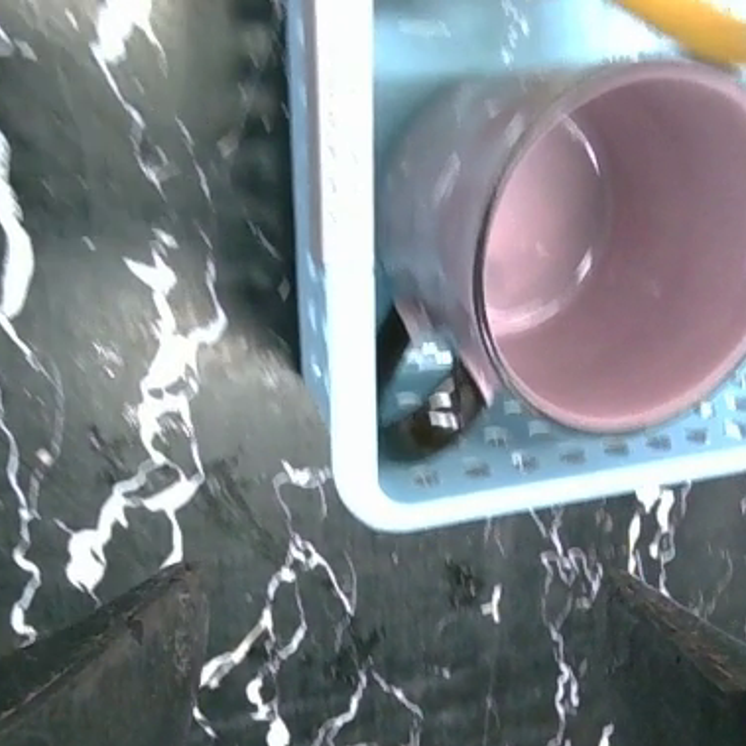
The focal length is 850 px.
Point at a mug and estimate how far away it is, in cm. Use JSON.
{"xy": [585, 211], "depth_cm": 25.6}
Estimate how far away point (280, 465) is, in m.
0.287
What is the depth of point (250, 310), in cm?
26.0
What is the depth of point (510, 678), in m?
0.373
